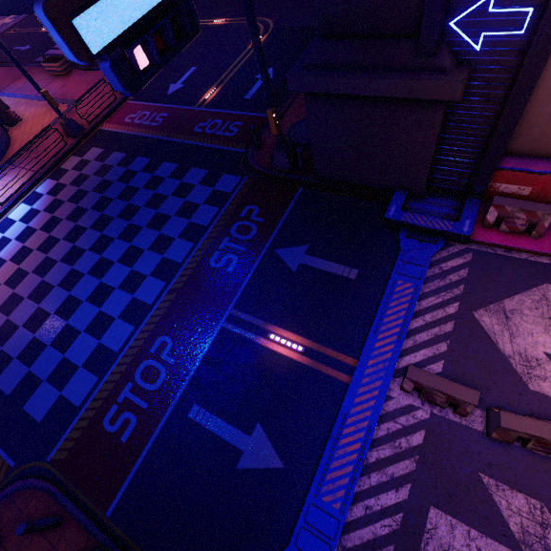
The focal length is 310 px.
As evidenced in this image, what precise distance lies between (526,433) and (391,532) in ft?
11.2

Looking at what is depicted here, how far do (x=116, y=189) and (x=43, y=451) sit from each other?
35.5ft

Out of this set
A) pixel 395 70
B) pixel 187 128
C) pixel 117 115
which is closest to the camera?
pixel 395 70

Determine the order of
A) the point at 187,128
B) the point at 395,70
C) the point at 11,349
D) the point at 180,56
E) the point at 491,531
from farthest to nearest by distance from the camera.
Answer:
the point at 180,56, the point at 187,128, the point at 11,349, the point at 395,70, the point at 491,531

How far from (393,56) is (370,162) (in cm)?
308

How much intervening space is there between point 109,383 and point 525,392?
1121cm

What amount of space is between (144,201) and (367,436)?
40.9 ft

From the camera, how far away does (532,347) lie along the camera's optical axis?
7387 mm

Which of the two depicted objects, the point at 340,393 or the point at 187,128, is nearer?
the point at 340,393

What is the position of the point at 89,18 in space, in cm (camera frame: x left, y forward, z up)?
(308, 511, 426)

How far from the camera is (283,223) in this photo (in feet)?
36.7

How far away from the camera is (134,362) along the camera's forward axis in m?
9.68

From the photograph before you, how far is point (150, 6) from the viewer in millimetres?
5907

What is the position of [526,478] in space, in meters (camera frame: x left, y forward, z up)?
(-5.18, 6.22, -4.19)

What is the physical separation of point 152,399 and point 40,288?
24.2ft

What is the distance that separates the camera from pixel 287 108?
14435mm

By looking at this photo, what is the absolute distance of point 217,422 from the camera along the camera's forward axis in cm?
818

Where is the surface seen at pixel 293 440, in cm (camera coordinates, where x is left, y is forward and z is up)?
(-45, 755, -409)

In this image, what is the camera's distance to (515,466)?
250 inches

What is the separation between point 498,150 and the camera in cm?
790

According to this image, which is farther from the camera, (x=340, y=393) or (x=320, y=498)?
(x=340, y=393)

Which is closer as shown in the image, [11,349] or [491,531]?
[491,531]

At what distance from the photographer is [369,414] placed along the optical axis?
7388 millimetres
